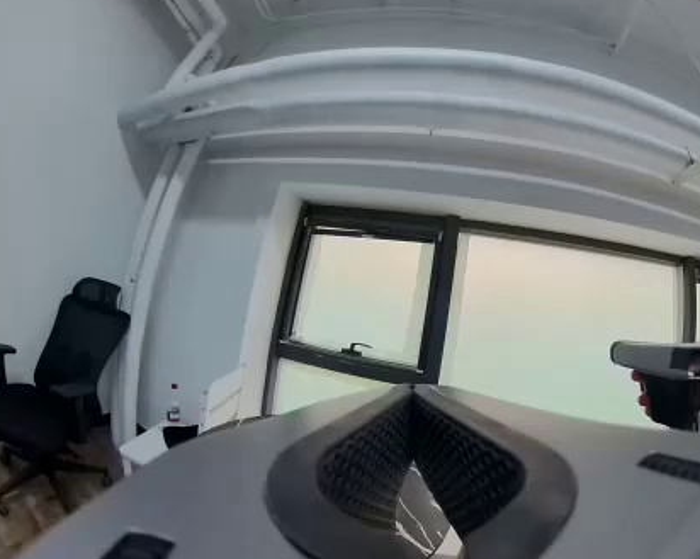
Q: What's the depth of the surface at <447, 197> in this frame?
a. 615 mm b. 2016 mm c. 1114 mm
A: c.
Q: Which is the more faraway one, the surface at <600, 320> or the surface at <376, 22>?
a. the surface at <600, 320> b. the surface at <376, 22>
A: b.
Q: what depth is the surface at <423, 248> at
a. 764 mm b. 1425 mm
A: b.
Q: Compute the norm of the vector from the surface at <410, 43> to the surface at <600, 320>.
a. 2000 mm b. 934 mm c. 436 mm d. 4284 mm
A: a.
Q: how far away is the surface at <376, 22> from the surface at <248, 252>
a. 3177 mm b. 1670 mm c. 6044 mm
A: b.
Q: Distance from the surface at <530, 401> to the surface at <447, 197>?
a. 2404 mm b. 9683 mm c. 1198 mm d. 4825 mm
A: c.
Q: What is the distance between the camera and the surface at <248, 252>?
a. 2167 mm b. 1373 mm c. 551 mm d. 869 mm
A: b.
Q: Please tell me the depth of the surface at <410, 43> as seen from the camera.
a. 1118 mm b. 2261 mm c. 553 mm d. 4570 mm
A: a.
